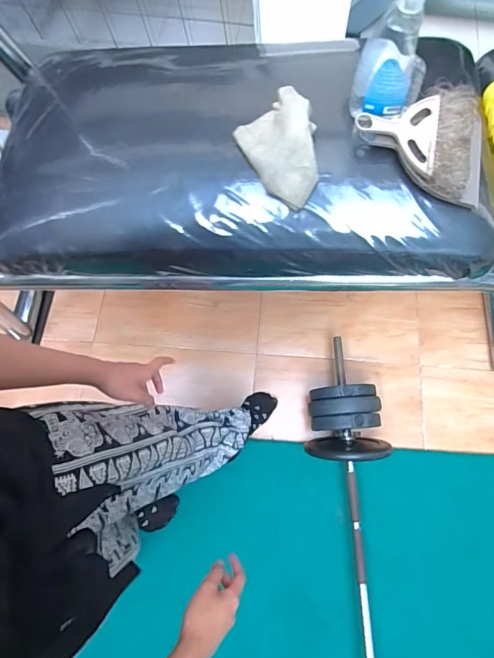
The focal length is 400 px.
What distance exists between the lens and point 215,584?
522 mm

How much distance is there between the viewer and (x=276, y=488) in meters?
1.148

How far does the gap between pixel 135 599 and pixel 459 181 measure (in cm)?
115.4

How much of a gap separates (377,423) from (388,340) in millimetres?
295

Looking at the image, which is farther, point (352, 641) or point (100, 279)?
point (352, 641)

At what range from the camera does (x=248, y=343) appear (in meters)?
1.236

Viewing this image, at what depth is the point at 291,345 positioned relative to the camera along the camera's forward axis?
1.218m

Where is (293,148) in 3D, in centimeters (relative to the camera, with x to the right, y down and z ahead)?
(6.7, -26.2, 55.0)

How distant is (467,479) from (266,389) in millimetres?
601

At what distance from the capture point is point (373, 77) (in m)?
0.504

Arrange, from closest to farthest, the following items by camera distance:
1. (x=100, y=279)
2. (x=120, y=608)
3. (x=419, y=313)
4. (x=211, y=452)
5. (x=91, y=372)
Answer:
(x=91, y=372)
(x=100, y=279)
(x=211, y=452)
(x=120, y=608)
(x=419, y=313)

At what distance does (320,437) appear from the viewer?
1143 mm

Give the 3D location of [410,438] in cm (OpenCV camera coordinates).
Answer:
(46.8, 30.6, 113.7)

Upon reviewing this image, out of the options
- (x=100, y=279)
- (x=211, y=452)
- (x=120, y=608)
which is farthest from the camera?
(x=120, y=608)

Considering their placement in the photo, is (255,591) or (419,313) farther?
(419,313)

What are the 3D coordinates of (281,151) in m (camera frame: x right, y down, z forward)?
(0.051, -0.260, 0.557)

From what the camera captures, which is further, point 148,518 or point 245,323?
point 245,323

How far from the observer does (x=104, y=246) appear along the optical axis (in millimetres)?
668

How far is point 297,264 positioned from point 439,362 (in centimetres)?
76.2

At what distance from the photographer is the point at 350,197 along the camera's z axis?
611mm

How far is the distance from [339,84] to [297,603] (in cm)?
119.5

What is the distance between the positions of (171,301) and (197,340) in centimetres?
14.7

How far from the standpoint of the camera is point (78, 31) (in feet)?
4.914
